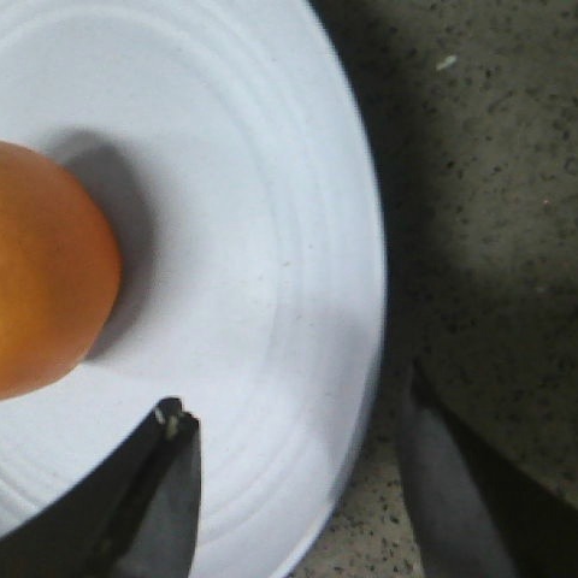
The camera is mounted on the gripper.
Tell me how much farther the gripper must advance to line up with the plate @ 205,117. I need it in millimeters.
Close to 79 millimeters.
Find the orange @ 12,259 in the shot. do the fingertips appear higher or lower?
The fingertips are lower in the shot.
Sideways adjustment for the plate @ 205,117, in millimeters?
Looks like 26 millimeters left.
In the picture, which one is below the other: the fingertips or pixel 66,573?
Pixel 66,573 appears below the fingertips in the picture.
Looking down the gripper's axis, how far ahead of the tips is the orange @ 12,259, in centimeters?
I'd say 4.0 centimeters.
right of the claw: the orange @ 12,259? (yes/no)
No.
